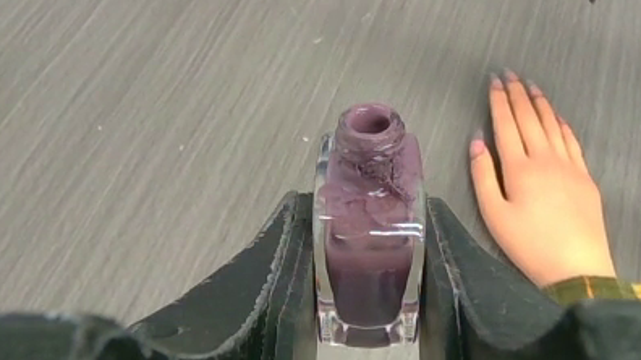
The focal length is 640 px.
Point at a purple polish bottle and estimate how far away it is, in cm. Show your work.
Pixel: (371, 201)
Edge pixels: (369, 104), (369, 346)
Span in pixels = 346 - 104 = 242 px
True span ≈ 4.6 cm
Distance = focal length × true span / span in pixels = 640 × 4.6 / 242 = 12.2 cm
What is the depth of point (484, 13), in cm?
55.8
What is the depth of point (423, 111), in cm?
49.8
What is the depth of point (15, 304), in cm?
39.5
